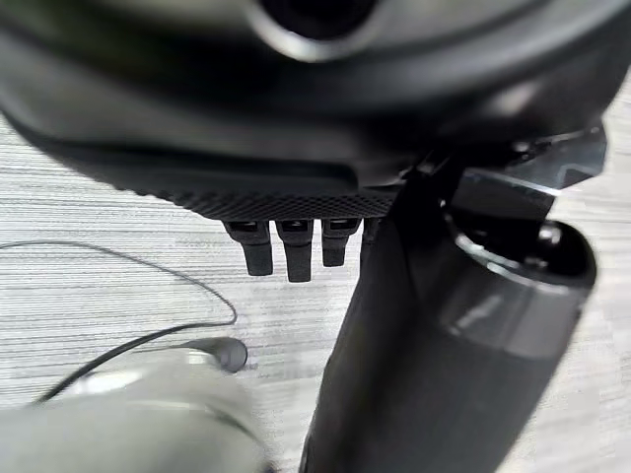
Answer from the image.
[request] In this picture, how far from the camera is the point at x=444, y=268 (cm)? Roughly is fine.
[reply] 6
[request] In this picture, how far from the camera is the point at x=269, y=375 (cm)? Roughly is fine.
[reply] 55
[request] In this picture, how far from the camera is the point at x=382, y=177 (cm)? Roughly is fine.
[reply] 7
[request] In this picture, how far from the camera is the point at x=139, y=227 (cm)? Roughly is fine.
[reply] 52
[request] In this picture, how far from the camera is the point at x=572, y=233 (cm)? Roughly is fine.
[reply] 7
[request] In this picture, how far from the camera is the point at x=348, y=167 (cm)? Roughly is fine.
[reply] 7
